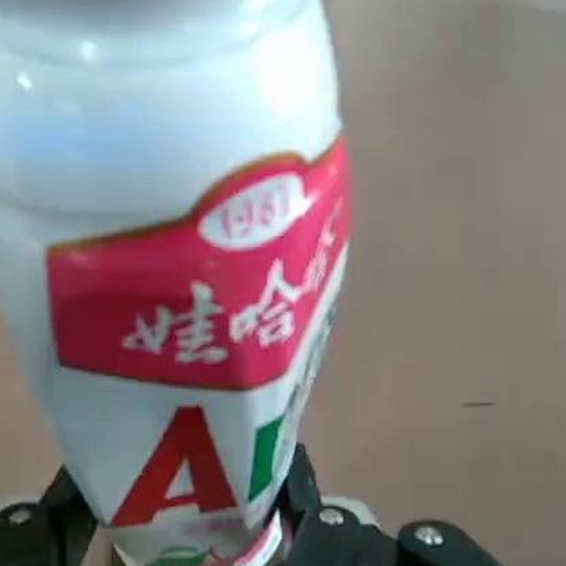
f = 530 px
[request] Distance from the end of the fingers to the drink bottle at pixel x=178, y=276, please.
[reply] 11.0 cm in a straight line.
